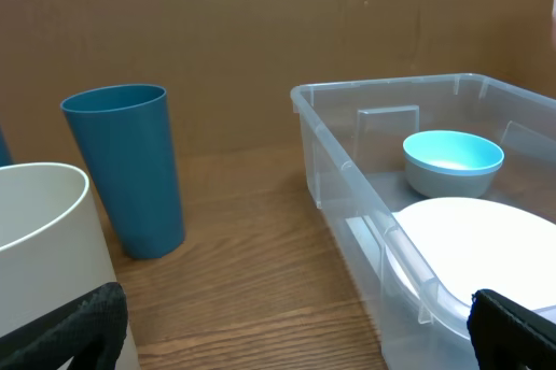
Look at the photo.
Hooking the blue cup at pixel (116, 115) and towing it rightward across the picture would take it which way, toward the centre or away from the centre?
toward the centre
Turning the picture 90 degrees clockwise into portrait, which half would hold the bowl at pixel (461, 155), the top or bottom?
bottom
